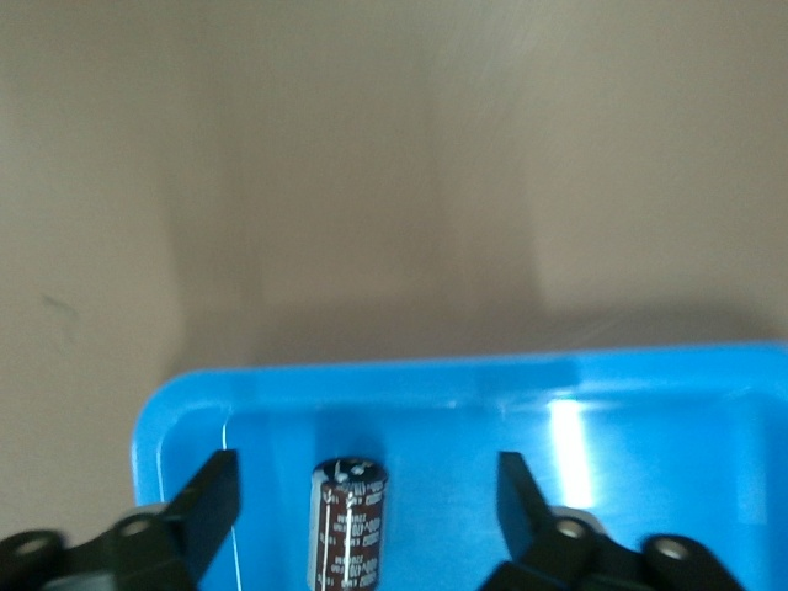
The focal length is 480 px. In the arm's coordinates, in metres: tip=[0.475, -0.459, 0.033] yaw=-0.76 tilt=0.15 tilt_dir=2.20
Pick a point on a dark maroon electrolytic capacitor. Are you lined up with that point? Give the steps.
Dark maroon electrolytic capacitor: at (349, 523)
Going straight down, the gripper lands at: (385, 445)
Offset right in the image ≈ -0.011 m
Offset up in the image ≈ -0.024 m
Image right, in the arm's axes = (cos(yaw), sin(yaw)) = (cos(-0.76), sin(-0.76)) = (0.725, -0.689)
Image up, in the arm's axes = (-sin(yaw), cos(yaw)) = (0.689, 0.725)
Move = offset right × image right + offset up × image up = -0.011 × (0.725, -0.689) + (-0.024) × (0.689, 0.725) = (-0.025, -0.010) m
Goal = tip + move = (0.475, -0.459) + (-0.025, -0.010) = (0.450, -0.469) m
Length of the move = √((-0.025)² + (-0.010)²) = 0.027 m
Lined up (within 0.02 m)? 0.027 ≥ 0.02, so no
